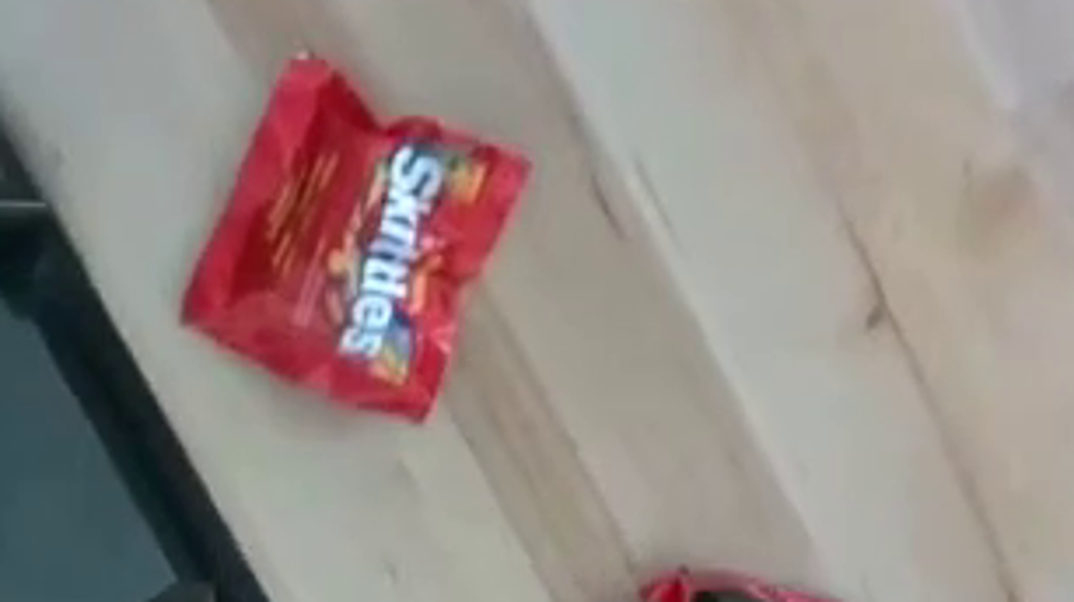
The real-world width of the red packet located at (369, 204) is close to 0.067 m.
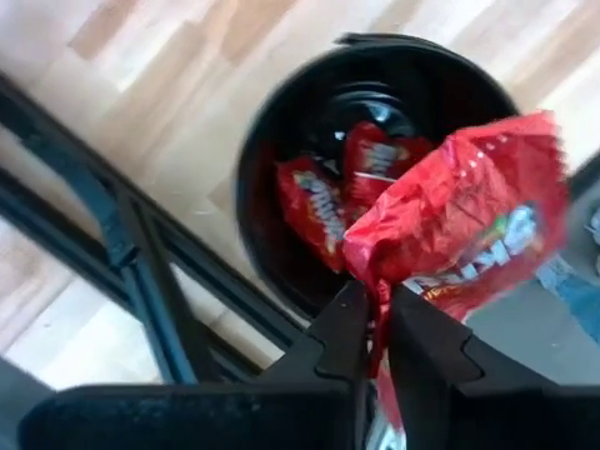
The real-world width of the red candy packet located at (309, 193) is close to 0.036 m.
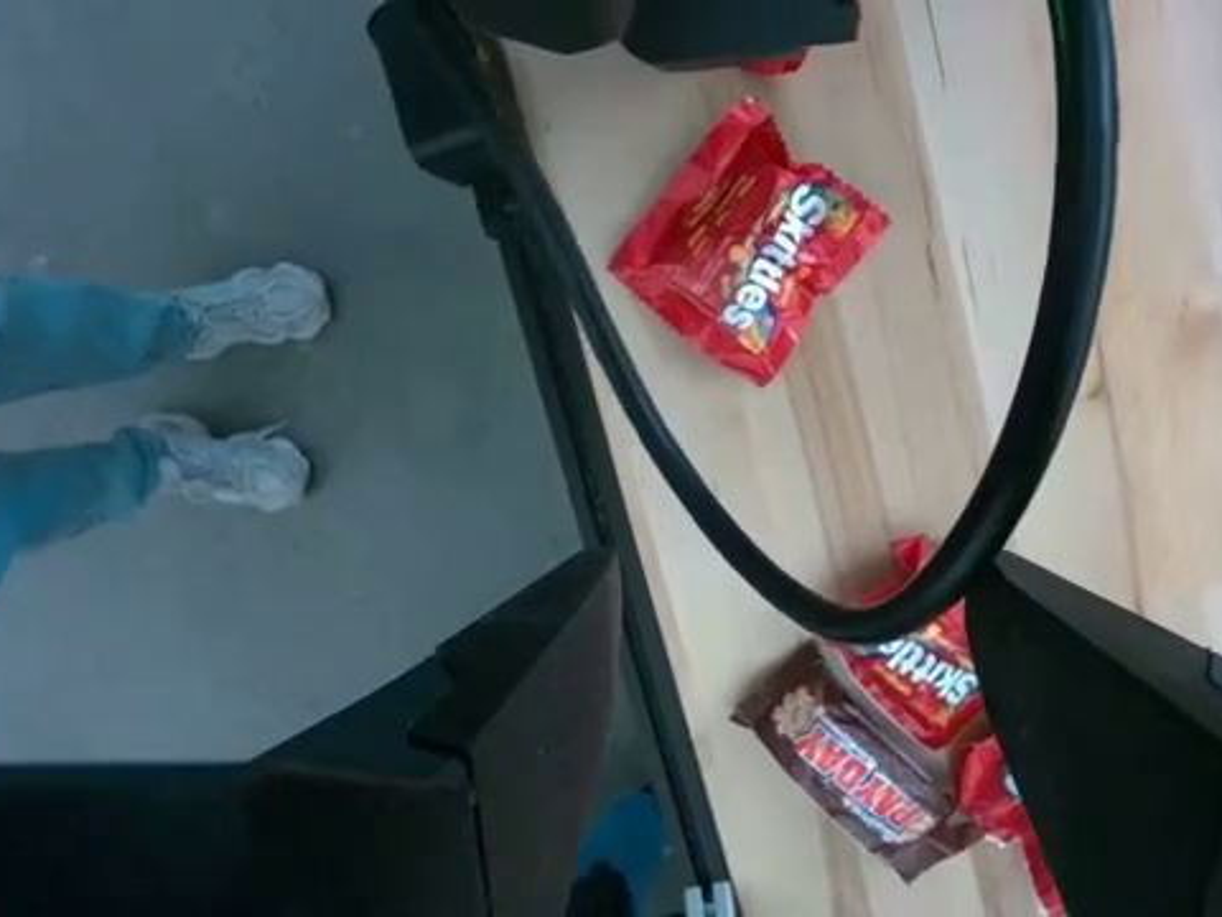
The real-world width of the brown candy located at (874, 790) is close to 0.034 m.
